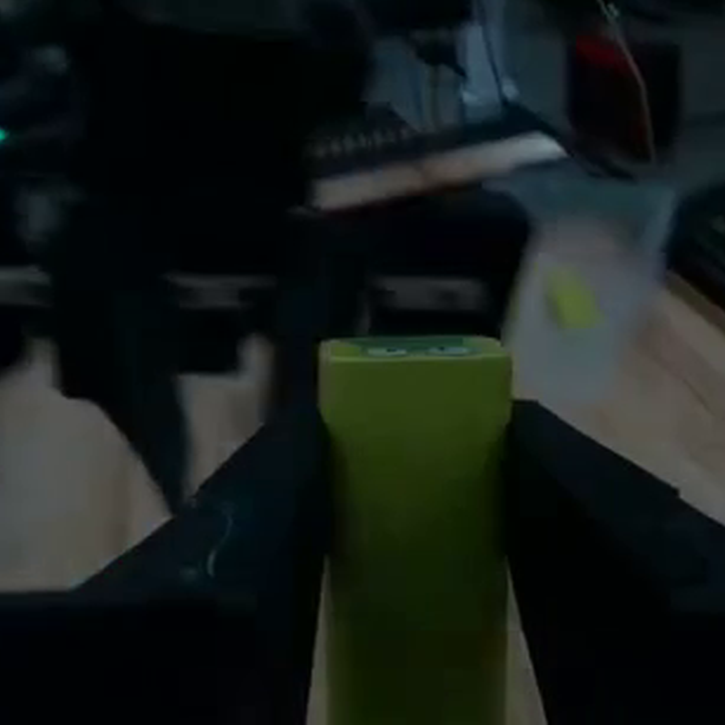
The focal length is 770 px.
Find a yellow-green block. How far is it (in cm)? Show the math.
Position in the image: (416, 395)
Endpoints: (336, 531), (499, 531)
Size in pixels = 499 − 336 = 163 px
Actual size ≈ 1.9 cm
Distance = focal length × actual size / size in pixels = 770 × 1.9 / 163 = 9.0 cm
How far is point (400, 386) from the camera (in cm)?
9.0
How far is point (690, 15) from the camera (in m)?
4.178
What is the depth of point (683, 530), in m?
0.067
